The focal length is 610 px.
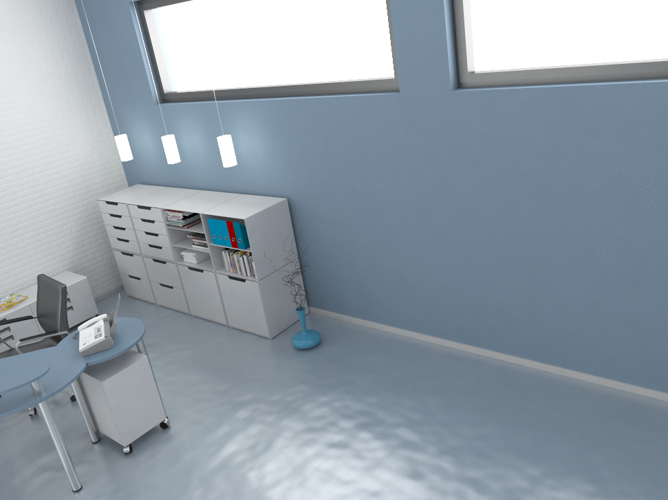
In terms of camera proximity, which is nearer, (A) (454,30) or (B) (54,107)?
(A) (454,30)

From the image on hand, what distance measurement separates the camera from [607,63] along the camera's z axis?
3489 mm

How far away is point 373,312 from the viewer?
5273mm

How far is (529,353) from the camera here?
443cm

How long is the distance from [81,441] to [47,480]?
392 millimetres

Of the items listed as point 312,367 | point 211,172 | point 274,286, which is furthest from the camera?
point 211,172

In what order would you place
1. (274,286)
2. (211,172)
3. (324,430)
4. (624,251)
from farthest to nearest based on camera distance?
(211,172) > (274,286) > (324,430) > (624,251)

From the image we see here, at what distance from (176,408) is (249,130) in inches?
95.2

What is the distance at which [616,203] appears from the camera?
11.9 feet

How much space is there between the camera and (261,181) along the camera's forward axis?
5.52 m

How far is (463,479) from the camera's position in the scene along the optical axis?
3.55 m

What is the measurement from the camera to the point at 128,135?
21.6ft

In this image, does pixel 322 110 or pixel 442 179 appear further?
pixel 322 110

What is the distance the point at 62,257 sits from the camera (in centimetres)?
647

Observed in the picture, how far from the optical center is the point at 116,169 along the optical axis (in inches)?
269

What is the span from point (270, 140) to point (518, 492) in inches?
131

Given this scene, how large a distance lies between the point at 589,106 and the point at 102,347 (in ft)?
11.1

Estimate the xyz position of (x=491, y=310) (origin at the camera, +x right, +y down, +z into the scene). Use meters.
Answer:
(1.15, 0.44, 4.48)

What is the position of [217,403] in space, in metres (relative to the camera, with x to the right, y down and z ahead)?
(-0.89, 1.17, 4.63)

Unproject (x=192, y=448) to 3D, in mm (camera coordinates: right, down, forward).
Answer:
(-971, 1364, 4172)

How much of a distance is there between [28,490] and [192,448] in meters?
1.09

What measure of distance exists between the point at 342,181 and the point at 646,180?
223cm
